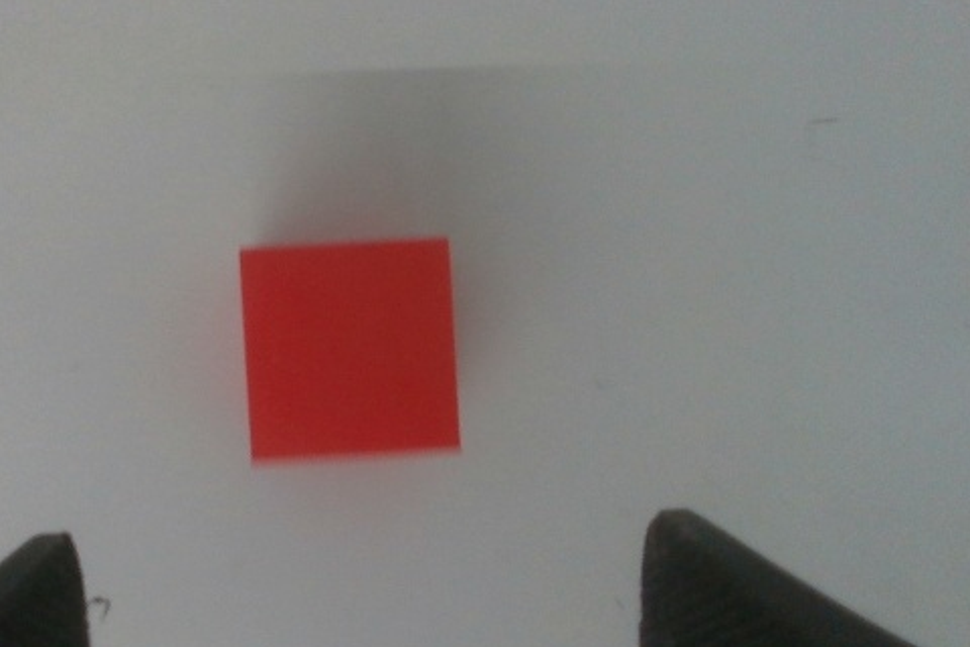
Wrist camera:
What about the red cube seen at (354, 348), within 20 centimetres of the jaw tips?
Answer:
Yes.
